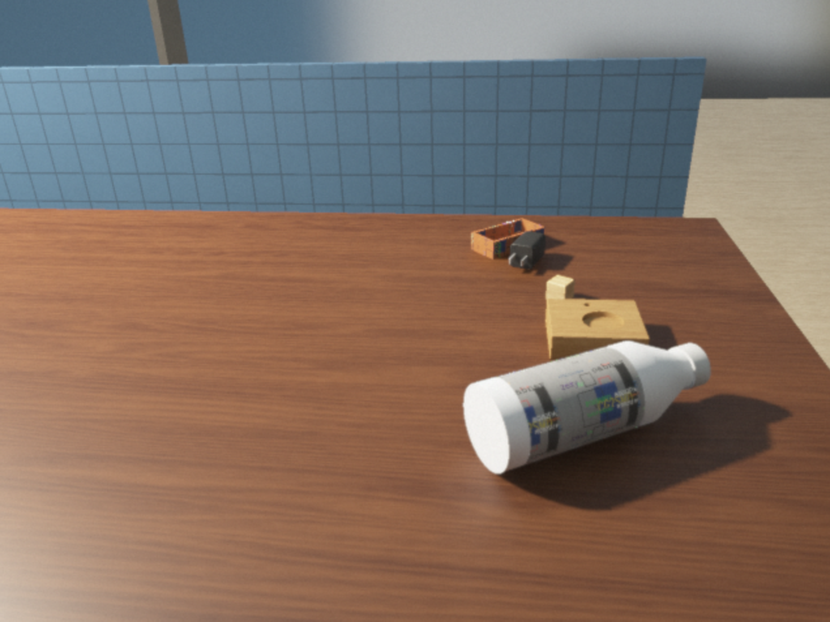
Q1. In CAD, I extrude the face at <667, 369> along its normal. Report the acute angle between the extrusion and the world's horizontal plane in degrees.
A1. 40

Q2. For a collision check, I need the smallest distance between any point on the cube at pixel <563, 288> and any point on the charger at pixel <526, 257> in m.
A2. 0.049

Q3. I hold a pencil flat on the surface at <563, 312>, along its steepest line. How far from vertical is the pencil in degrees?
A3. 90

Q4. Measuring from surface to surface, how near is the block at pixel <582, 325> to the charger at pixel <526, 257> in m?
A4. 0.099

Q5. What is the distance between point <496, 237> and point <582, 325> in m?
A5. 0.243

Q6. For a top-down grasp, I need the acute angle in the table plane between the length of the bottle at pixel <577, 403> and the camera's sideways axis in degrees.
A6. 24

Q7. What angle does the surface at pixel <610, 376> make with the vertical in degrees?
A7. 58

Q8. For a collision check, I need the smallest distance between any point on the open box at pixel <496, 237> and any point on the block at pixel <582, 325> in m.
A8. 0.145

